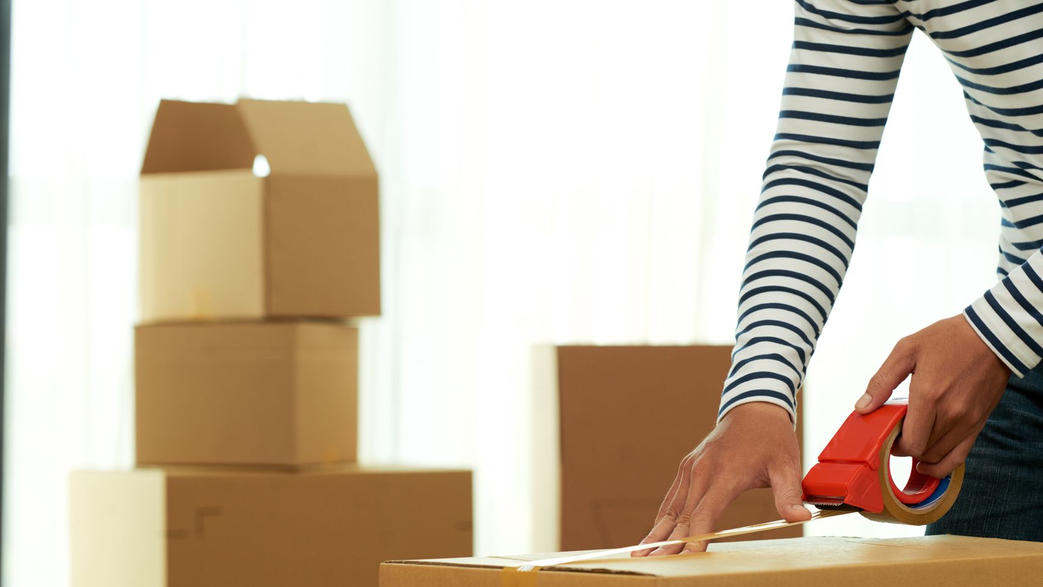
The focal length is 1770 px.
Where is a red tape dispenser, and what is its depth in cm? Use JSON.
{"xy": [871, 473], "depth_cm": 170.5}
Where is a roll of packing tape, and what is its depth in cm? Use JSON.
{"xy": [915, 492], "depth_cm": 183.0}
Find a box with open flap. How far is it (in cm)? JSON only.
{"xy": [256, 212], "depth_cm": 288.7}
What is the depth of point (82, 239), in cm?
348.0
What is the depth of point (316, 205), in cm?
293.8
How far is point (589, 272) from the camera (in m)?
3.667
